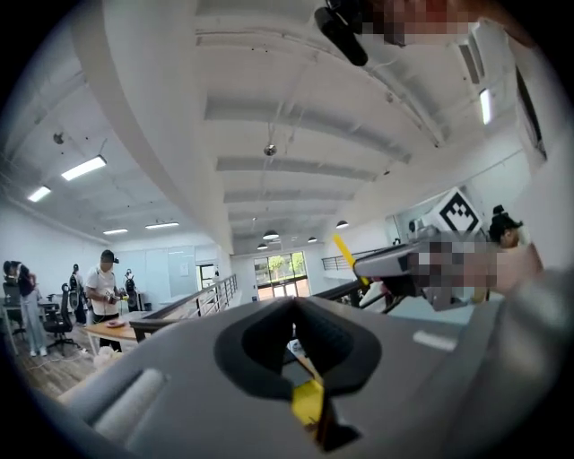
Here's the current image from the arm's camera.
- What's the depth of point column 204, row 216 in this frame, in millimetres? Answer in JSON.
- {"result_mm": 2189}
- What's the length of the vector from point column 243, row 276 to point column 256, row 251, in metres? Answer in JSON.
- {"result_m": 1.496}
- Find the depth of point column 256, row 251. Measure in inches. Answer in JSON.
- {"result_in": 275.4}
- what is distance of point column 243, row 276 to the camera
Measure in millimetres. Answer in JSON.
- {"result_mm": 6696}
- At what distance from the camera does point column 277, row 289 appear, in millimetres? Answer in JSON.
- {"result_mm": 6800}
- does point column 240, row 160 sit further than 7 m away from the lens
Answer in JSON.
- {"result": false}
